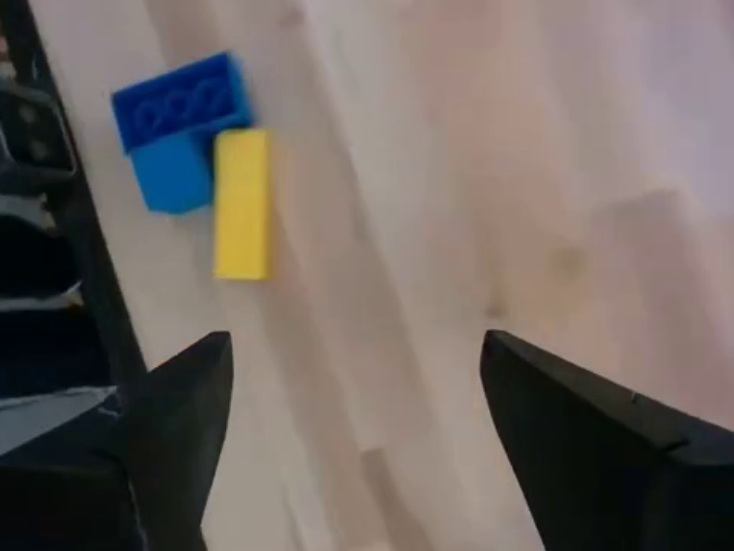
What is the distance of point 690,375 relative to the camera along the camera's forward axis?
0.240 m

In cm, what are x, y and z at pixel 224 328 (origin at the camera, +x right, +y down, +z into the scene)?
(-7.5, 2.8, 25.5)

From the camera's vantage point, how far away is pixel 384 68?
0.243m

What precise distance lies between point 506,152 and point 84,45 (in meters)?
0.228

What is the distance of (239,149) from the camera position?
23.4cm

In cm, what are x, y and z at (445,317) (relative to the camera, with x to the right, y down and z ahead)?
(3.8, 2.0, 24.7)

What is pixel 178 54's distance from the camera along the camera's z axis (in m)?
0.250

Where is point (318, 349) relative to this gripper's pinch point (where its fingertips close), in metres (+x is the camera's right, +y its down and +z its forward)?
(-0.026, 0.019, 0.142)

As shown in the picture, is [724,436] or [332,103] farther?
[332,103]

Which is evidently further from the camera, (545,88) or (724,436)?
(545,88)

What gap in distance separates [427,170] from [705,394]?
16.4cm

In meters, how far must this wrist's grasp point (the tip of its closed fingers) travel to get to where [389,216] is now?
0.145

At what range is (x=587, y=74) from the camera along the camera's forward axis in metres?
0.237

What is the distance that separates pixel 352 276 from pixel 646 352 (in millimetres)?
141

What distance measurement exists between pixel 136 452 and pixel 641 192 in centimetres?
24.3

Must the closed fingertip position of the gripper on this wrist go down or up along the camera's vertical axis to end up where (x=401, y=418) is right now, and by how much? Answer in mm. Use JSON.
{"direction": "down", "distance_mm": 53}

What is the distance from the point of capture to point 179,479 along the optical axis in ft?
0.237

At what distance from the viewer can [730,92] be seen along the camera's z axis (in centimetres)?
23.3

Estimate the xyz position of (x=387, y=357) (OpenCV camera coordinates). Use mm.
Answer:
(10, 41, 250)

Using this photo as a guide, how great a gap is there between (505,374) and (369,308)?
153 mm

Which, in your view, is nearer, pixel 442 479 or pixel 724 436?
pixel 724 436

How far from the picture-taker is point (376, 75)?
0.243 metres

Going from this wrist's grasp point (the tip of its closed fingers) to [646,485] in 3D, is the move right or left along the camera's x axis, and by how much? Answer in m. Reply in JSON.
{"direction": "right", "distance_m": 0.034}

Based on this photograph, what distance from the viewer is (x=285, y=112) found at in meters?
0.247

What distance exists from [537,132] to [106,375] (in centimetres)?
25.2
